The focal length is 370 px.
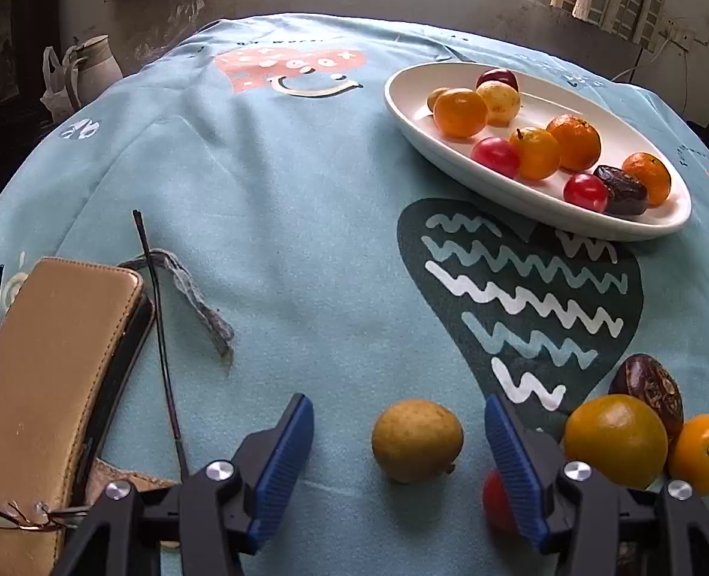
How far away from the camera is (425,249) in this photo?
0.574ft

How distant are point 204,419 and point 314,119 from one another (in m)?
0.210

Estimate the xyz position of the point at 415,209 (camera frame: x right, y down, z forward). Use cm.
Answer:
(3.2, -4.2, 19.4)

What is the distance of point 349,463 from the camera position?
11.3 centimetres

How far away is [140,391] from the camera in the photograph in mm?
124

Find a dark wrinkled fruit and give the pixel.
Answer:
(648, 384)

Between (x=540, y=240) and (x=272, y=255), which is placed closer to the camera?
(x=272, y=255)

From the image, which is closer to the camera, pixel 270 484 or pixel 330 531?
pixel 270 484

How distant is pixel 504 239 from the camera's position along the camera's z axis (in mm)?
186

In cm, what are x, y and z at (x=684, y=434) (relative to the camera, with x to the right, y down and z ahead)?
(13.4, 6.0, 9.6)

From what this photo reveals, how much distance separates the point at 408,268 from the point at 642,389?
115 millimetres

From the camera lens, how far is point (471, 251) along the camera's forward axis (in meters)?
0.177

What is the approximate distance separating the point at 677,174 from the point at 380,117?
25.5cm

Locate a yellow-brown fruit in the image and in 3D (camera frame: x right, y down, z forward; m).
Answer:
(418, 441), at (0.018, 0.045, 0.100)

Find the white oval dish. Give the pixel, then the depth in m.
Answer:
[609, 225], 0.153 m

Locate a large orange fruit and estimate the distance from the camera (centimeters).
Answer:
(615, 441), 8.8 centimeters

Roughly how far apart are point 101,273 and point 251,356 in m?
0.085

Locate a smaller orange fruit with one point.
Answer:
(703, 453)

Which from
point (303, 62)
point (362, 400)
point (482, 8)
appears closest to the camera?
point (362, 400)

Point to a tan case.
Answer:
[40, 393]

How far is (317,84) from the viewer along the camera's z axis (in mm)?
278

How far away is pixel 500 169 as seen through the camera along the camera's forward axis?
0.626 ft

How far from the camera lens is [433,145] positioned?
18.5 cm
